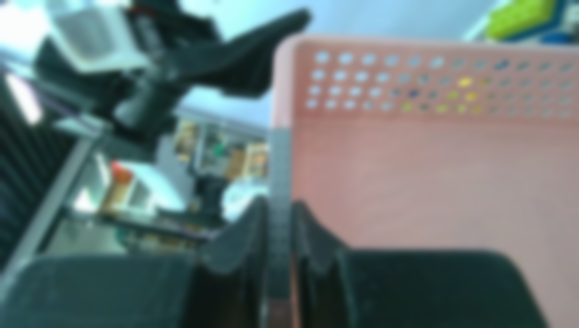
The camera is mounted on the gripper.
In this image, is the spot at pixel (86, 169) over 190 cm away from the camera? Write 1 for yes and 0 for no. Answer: 1
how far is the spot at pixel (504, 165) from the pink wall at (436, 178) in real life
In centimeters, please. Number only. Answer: 5.9
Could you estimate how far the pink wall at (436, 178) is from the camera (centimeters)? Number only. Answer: 23.2
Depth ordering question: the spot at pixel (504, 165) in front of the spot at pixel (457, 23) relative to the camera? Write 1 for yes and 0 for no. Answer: 1
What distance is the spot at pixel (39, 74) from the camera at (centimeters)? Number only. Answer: 25.3
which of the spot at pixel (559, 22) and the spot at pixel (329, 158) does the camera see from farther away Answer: spot at pixel (559, 22)
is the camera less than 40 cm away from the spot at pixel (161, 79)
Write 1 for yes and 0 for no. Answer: 1
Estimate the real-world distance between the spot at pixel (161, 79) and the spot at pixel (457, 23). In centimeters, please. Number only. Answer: 55.8
